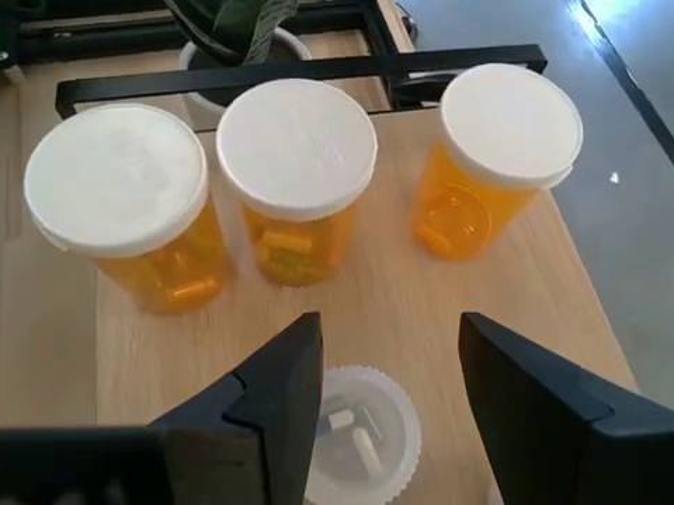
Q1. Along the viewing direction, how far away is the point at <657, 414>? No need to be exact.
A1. 2 inches

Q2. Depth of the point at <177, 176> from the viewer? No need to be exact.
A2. 5 inches

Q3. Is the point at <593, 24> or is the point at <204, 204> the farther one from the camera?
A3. the point at <593, 24>

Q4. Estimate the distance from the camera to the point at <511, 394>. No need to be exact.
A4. 3 inches

